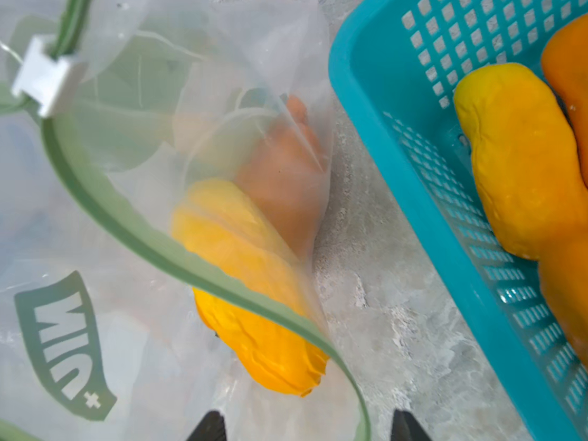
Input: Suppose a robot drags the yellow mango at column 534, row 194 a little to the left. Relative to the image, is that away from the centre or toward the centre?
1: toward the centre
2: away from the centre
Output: 1
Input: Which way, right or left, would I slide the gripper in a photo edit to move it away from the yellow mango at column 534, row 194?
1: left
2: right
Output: 1
